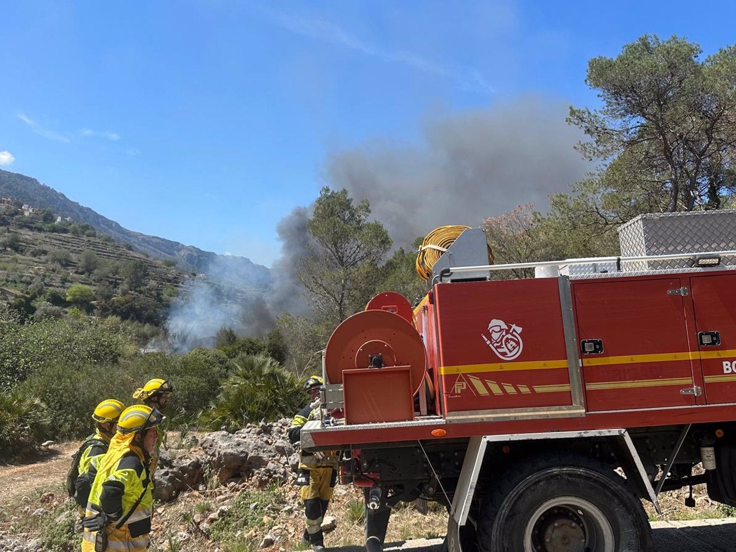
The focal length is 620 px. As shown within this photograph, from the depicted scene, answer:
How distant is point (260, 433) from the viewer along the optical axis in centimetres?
1256

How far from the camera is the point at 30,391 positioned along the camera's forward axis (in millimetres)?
19391

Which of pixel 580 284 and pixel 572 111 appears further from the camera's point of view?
pixel 572 111

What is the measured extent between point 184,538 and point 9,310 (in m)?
29.1

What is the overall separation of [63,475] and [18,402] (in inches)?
186

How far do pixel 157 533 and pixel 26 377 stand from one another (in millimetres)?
15947

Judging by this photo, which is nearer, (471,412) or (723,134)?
(471,412)

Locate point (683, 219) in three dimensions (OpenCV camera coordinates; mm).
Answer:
(2564, -461, 5082)

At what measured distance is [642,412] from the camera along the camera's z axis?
4.21 metres

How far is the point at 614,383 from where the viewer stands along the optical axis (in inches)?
167

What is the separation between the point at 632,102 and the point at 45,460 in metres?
20.0

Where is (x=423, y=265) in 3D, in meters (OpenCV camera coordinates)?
(0.51, -0.09, 5.81)

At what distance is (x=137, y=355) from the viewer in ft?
89.6

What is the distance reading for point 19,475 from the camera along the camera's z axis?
1456cm

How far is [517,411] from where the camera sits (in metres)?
4.19

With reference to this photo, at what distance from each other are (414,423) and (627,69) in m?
18.2

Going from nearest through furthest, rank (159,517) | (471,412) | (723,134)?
(471,412)
(159,517)
(723,134)

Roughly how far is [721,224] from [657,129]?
16.1m

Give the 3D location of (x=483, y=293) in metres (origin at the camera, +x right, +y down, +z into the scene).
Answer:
(0.80, 0.13, 4.31)

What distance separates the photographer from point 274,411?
14.2 metres

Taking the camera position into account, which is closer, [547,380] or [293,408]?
[547,380]

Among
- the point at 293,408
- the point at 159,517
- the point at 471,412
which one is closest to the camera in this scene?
the point at 471,412

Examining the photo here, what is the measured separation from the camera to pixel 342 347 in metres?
4.36
